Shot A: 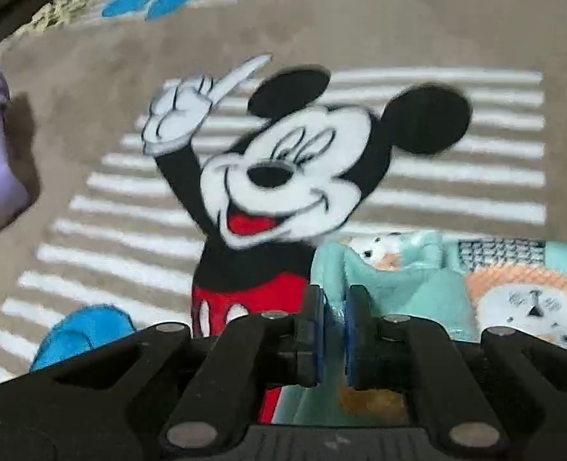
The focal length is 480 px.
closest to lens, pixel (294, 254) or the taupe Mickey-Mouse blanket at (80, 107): Pixel (294, 254).
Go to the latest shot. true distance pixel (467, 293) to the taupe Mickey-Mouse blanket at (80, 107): 37.7cm.
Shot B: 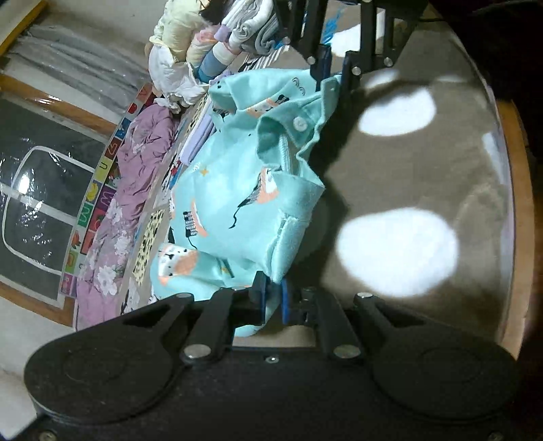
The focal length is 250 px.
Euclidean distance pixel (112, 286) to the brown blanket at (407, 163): 147.7cm.
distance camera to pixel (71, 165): 133.0cm.
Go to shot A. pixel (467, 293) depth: 18.2cm.
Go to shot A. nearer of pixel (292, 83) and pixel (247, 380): Pixel (247, 380).
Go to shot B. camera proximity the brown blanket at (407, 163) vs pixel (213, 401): Pixel (213, 401).
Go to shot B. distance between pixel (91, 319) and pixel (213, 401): 174.0cm.
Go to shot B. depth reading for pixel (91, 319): 120.6cm.
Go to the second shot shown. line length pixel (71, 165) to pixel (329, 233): 189.7cm.
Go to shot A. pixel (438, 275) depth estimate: 17.4cm.
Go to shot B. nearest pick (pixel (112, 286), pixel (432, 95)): Pixel (432, 95).
